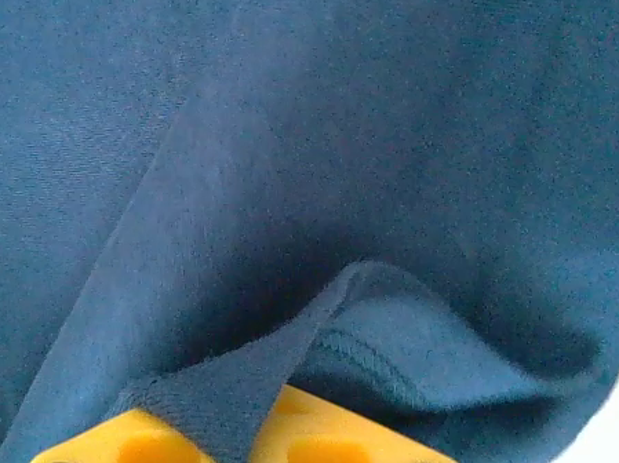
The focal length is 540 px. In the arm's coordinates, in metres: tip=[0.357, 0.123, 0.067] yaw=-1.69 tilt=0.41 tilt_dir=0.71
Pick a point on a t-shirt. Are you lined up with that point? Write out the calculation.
T-shirt: pixel (254, 88)
Spot straight below the gripper: (291, 326)
Offset right in the picture ≈ -0.009 m
Offset up in the picture ≈ 0.054 m
Picture right, in the arm's axes = (cos(yaw), sin(yaw)) = (cos(-1.69), sin(-1.69)) = (-0.119, -0.993)
Picture up, in the arm's axes = (-sin(yaw), cos(yaw)) = (0.993, -0.119)
Move = offset right × picture right + offset up × picture up = -0.009 × (-0.119, -0.993) + 0.054 × (0.993, -0.119) = (0.055, 0.003) m
New position = tip + move = (0.357, 0.123) + (0.055, 0.003) = (0.412, 0.126) m
Distance to move = √(0.055² + 0.003²) = 0.055 m
Lined up (within 0.02 m)? 0.055 ≥ 0.02, so no
